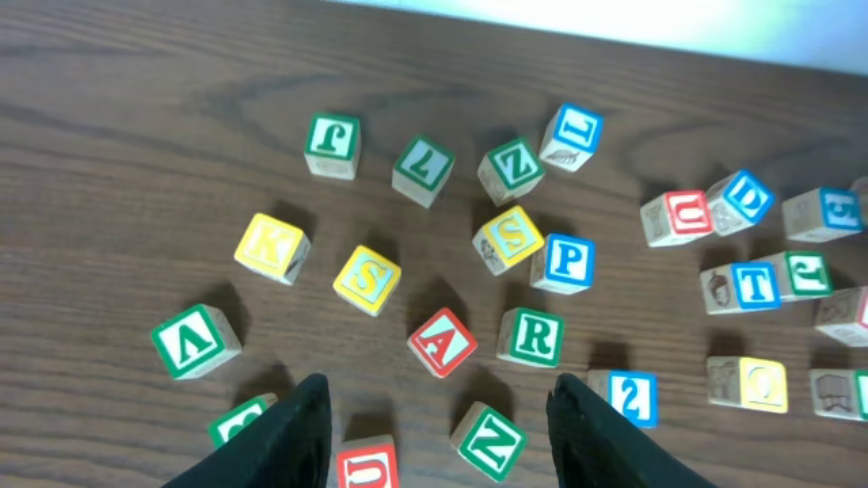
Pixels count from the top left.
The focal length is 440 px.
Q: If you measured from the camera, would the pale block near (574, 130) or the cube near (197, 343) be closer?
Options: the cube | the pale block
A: the cube
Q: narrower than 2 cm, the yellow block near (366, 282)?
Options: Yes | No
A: No
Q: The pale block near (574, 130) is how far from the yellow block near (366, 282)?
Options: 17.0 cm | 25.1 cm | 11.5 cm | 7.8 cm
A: 17.0 cm
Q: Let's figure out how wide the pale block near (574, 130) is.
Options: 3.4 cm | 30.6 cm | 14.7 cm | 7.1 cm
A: 3.4 cm
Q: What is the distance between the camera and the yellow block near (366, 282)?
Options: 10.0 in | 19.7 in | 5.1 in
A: 10.0 in
